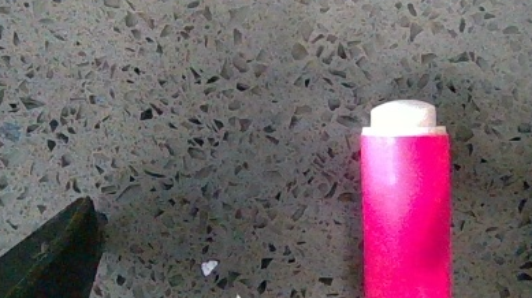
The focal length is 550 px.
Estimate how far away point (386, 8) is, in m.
0.10
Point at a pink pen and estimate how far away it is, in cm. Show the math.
Position in the image: (405, 149)
Edge pixels: (364, 260), (450, 258)
Size in pixels = √((450 - 364)² + (260 - 258)²) = 86 px
Actual size ≈ 1.5 cm
Depth = focal length · actual size / size in pixels = 550 · 1.5 / 86 = 9.6 cm
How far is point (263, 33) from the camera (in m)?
0.11
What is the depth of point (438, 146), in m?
0.09
